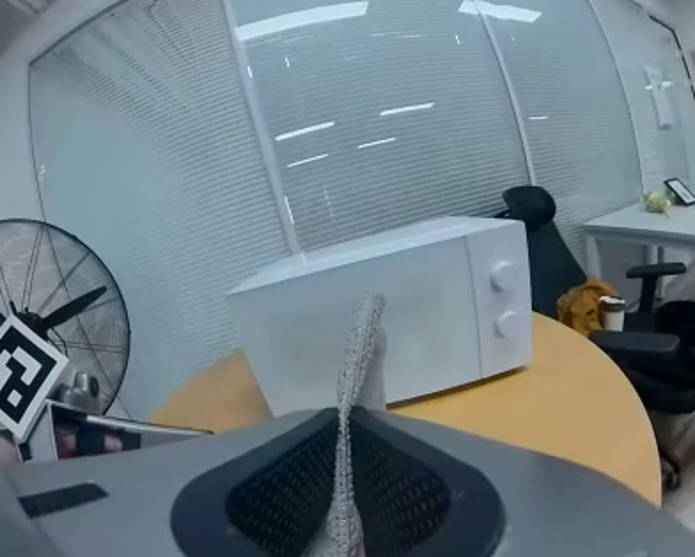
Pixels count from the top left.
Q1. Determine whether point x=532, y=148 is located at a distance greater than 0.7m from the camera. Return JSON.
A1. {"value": true}

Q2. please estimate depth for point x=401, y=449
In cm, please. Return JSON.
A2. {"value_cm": 7.3}

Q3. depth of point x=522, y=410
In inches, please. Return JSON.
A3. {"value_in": 13.1}

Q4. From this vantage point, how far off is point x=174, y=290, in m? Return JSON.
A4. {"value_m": 0.937}

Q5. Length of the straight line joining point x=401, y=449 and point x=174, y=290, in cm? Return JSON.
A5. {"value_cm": 110.5}

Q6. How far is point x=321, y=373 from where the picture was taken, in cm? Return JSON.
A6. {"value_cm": 40.0}

